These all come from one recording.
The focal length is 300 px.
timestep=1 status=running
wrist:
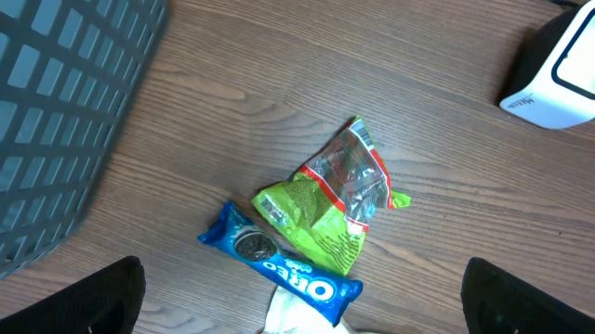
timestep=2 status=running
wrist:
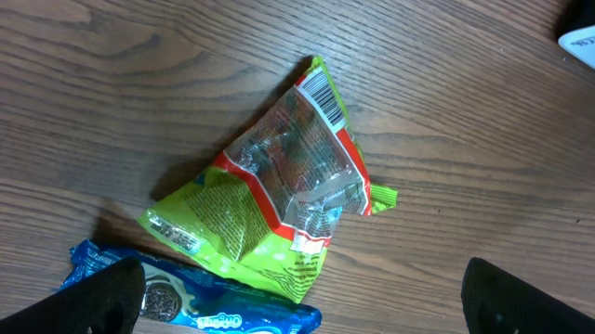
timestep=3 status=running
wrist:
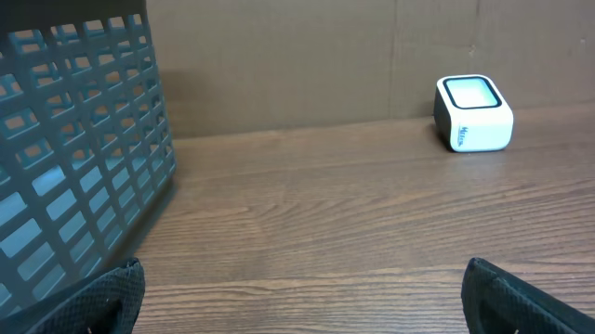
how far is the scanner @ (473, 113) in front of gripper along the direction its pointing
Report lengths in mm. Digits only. 365
